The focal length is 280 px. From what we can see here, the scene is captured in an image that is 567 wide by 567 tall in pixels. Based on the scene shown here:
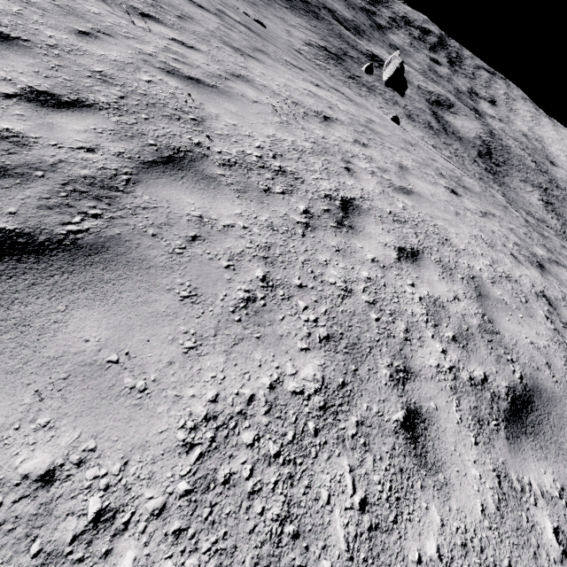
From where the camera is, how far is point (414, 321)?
9.14 feet

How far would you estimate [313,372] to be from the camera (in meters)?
1.93

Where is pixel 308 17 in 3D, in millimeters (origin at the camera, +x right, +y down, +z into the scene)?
(5191, -54730, 58281)

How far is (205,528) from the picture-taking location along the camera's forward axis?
3.95 feet

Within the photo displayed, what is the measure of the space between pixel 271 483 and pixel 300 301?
1249 mm

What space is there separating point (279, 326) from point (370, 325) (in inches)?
35.6

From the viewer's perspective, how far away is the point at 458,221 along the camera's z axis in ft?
18.8

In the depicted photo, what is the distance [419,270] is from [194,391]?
9.96ft

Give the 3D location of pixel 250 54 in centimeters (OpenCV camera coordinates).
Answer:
(-89, -616, 762)

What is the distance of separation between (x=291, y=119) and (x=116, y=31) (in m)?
3.00

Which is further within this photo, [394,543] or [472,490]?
[472,490]

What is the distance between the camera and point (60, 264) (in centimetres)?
168

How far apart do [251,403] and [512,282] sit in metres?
5.04

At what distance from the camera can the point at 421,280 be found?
3383 millimetres

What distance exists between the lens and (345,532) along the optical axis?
4.59ft

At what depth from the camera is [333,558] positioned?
131 centimetres

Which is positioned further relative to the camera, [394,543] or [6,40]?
[6,40]

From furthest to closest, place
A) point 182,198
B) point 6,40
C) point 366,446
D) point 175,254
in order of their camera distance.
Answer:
point 6,40, point 182,198, point 175,254, point 366,446

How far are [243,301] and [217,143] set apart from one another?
2.31 m

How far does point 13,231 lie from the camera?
66.4 inches

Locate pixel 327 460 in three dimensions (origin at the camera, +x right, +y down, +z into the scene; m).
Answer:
(0.25, 0.99, 1.59)

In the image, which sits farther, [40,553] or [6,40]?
[6,40]

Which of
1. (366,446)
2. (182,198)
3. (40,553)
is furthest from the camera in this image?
(182,198)
